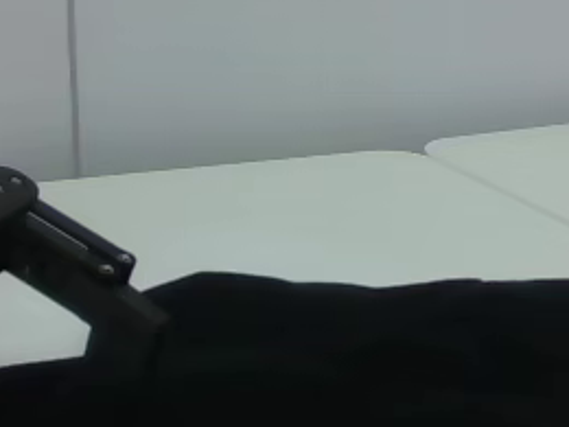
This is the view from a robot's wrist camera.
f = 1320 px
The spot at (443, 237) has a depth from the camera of 28 in.
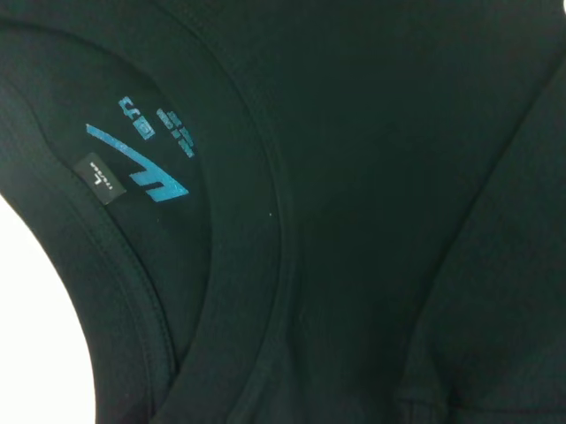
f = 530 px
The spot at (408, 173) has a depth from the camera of 8 in.
